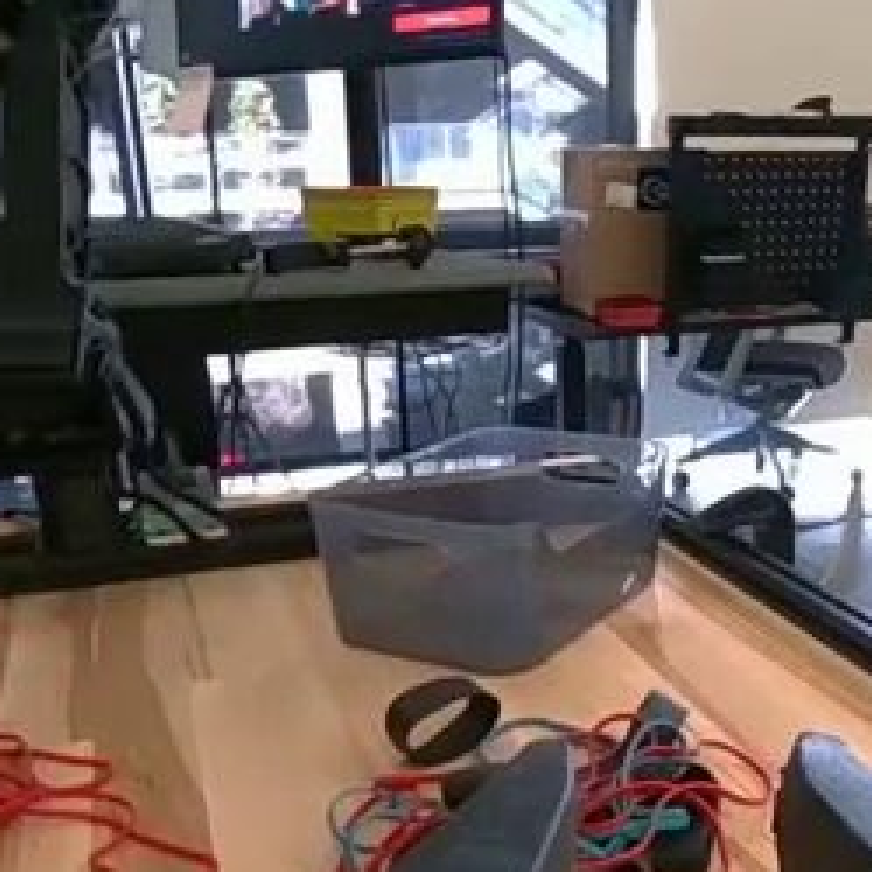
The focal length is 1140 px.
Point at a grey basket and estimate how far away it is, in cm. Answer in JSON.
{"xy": [485, 541], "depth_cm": 54.5}
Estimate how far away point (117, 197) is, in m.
3.236
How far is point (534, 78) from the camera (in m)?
3.456
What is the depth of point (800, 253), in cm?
246.6
